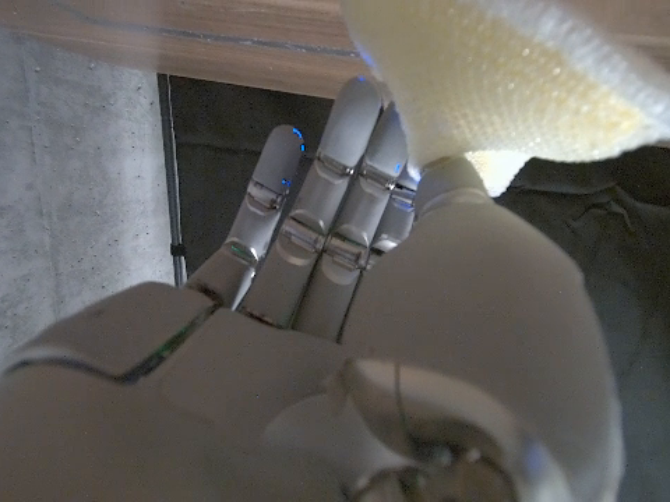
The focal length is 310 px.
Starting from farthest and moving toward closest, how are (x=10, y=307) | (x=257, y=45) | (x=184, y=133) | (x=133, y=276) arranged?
(x=133, y=276)
(x=184, y=133)
(x=10, y=307)
(x=257, y=45)

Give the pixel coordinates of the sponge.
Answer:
(510, 77)

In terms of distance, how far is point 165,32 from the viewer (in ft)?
1.00

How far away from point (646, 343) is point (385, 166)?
0.62 m

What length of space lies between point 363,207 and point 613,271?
552 millimetres

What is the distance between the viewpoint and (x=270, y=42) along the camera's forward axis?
0.28 metres

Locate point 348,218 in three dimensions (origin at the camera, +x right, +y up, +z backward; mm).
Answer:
(5, 11, -118)

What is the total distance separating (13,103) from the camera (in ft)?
1.43

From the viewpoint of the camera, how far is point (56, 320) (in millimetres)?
544

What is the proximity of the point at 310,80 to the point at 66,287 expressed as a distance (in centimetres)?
54.4

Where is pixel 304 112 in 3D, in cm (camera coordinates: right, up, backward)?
(-5.3, 22.4, -54.9)

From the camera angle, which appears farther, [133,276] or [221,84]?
[133,276]

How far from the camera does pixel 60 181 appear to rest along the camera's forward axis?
514 millimetres

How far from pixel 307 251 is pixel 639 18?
0.605 ft

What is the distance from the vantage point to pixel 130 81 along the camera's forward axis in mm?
606

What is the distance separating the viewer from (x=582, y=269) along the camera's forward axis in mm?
490

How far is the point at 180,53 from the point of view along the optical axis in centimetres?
38.3

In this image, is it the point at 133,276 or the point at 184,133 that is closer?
the point at 184,133
